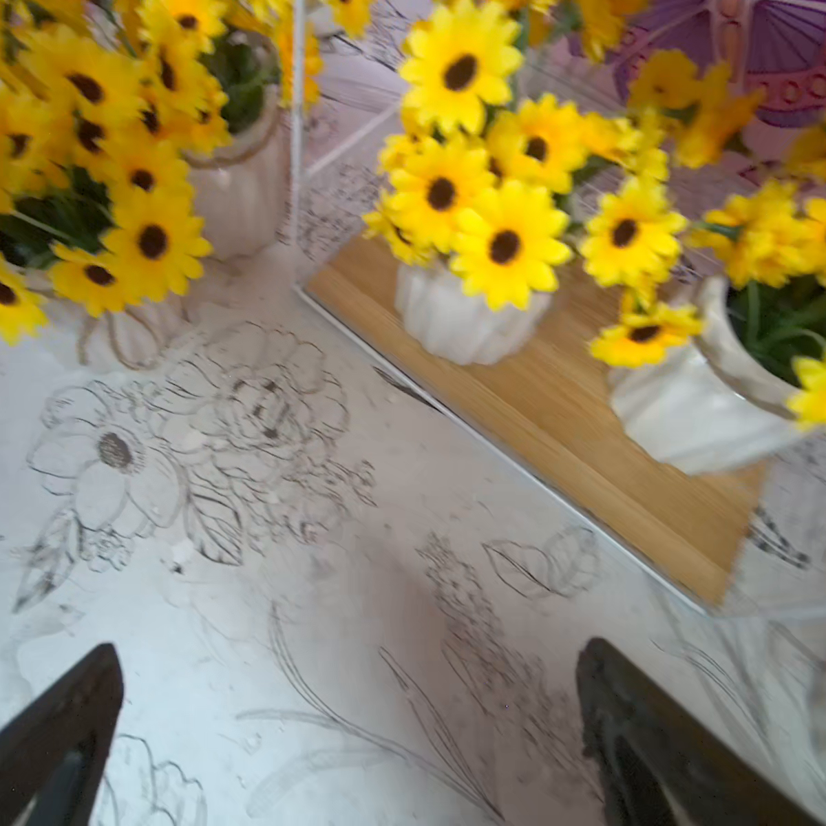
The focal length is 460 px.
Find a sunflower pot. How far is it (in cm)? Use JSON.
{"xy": [703, 411], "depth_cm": 23.3}
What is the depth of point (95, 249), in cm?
20.2
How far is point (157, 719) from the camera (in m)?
0.209
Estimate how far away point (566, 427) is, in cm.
27.9
